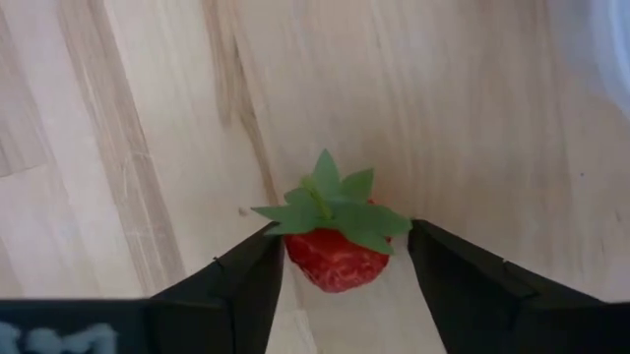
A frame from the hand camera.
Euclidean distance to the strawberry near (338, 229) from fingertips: 1.6 centimetres
